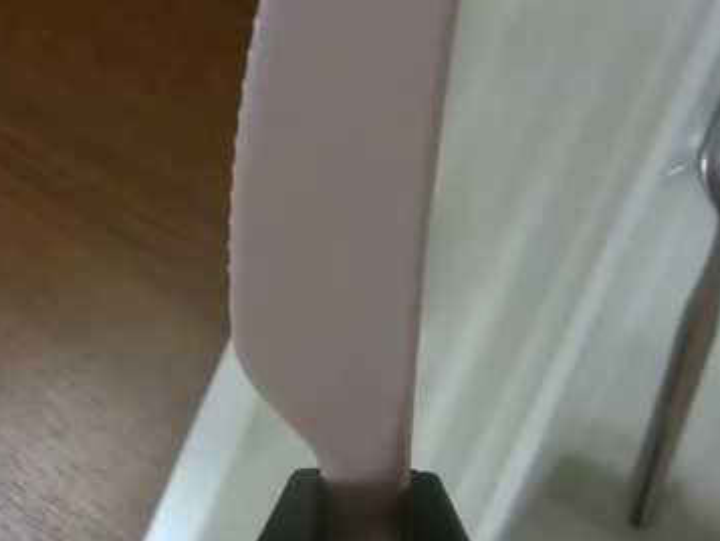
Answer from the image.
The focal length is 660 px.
Range to point (93,309)?
approx. 0.288 metres
Tell me the distance from the camera to point (174,112).
approx. 0.284 metres
Tell me how far into the scene point (259,251) sits, measured from the camera.
approx. 0.073 metres
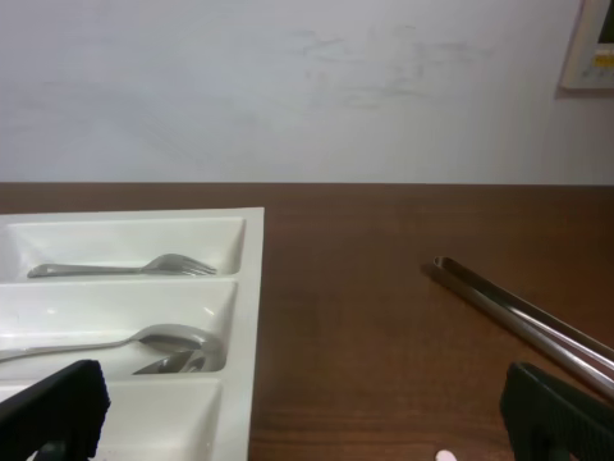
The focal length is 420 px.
Range to point (540,297)?
approx. 0.397 metres
Tell me the distance from the camera to point (196,261).
approx. 0.426 metres
Tell me how far into the scene point (545,96) sits, measured from the camera.
approx. 0.569 metres
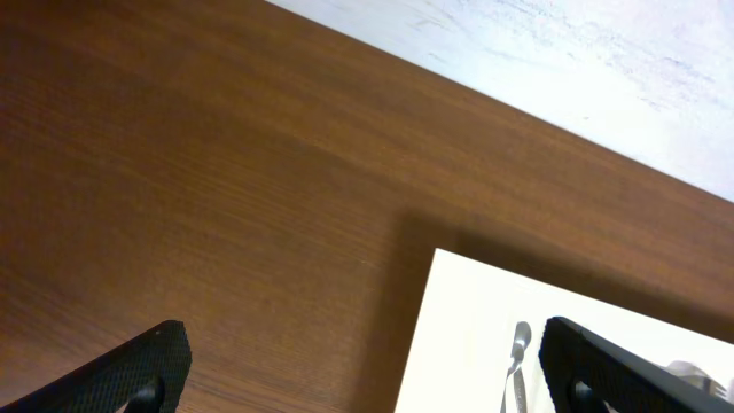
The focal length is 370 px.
Range to point (338,281)?
approx. 0.390 metres
Tell me the distance from the camera to point (341,317).
approx. 0.383 metres
Tell me how far into the scene point (39,173) sits, measured from the camera.
approx. 0.367 metres
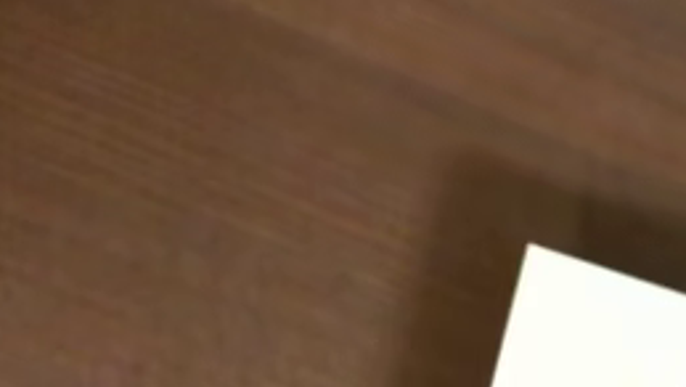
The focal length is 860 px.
Range to point (245,88)?
approx. 0.410 metres
Tell me the distance from the camera to point (107,165).
approx. 0.395 metres
Tell me how far into the scene point (430,14) sits, measured from the camera.
approx. 0.428 metres
